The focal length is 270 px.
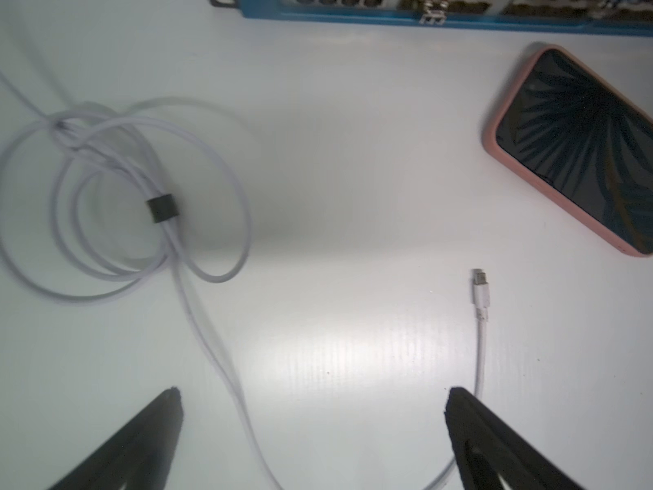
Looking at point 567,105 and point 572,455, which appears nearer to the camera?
point 567,105

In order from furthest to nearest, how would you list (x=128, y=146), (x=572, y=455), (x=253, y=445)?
(x=572, y=455) → (x=253, y=445) → (x=128, y=146)

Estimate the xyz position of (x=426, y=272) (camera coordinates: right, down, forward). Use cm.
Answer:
(7.2, 1.8, 20.2)

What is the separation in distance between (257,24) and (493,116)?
169 mm

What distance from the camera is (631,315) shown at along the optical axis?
0.22 metres

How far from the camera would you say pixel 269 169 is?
187 millimetres

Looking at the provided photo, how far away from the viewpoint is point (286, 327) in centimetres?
19.6

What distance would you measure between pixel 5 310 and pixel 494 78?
1.212ft

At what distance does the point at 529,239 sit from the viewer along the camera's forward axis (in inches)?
8.10

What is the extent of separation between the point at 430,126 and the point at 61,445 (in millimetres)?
338

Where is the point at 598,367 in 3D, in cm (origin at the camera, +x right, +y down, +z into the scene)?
(20.7, 8.7, 21.9)

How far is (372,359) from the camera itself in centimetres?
20.4

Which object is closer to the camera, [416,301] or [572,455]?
[416,301]

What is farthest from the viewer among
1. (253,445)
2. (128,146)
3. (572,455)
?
(572,455)

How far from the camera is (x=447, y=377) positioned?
0.21 meters

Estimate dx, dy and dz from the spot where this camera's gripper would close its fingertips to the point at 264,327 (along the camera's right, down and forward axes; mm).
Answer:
(-40, 6, 99)

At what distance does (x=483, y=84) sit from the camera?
194mm

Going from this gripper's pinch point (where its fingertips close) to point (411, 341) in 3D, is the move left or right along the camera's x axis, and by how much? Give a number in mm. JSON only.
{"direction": "right", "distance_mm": 67}

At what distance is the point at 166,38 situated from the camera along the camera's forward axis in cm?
17.3

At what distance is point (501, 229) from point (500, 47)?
118 mm

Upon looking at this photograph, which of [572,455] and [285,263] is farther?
[572,455]

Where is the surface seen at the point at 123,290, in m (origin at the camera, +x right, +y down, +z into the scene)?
(-0.140, 0.029, 0.182)

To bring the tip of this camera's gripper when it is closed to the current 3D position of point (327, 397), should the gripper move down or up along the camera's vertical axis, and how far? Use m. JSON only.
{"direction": "down", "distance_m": 0.055}

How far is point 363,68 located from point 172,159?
14.1cm

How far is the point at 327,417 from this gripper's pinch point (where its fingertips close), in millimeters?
129

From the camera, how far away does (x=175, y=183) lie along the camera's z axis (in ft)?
0.60

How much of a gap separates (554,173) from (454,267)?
0.09 m
